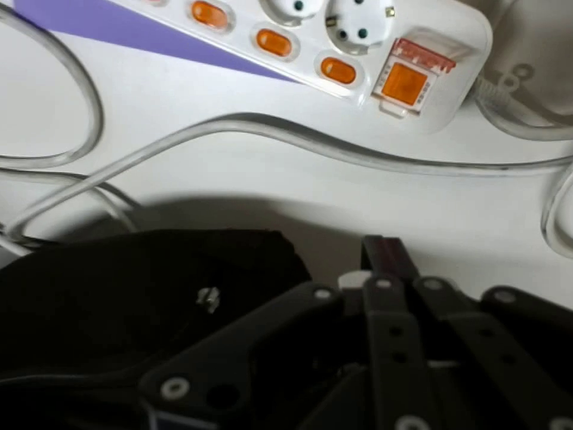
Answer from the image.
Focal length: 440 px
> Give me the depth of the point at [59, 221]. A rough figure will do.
Its depth is about 41cm.
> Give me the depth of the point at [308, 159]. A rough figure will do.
Its depth is about 34cm.
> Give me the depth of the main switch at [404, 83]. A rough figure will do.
Its depth is about 26cm.
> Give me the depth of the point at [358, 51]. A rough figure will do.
Its depth is about 27cm.
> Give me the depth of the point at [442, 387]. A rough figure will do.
Its depth is about 9cm.
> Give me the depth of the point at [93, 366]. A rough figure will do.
Its depth is about 25cm.
